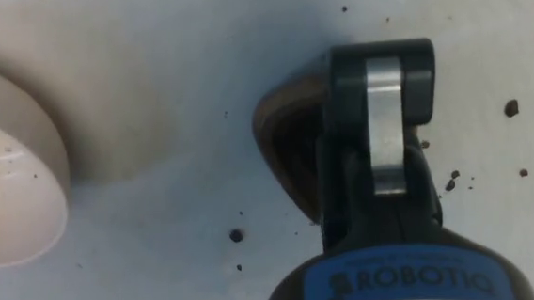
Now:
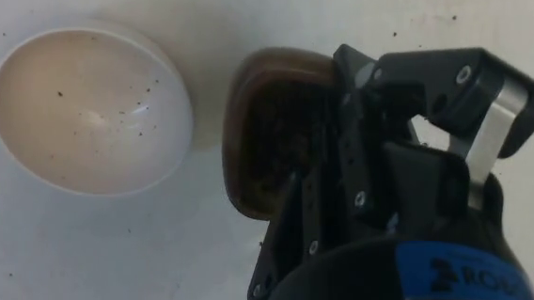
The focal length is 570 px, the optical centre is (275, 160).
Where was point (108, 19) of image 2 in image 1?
out of view
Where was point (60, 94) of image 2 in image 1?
out of view
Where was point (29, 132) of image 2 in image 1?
out of view
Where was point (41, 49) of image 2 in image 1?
out of view
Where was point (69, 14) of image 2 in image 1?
out of view
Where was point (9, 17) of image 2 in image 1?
out of view
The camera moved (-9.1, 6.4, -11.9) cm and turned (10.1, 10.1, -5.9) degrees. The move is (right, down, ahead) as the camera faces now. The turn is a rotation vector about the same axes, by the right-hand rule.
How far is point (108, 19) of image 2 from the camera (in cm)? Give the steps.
Same point in image 1: out of view, so can't triangulate
Estimated depth ≈ 36.6 cm
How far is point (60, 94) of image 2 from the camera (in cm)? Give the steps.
Same point in image 1: out of view, so can't triangulate
Estimated depth ≈ 38.8 cm
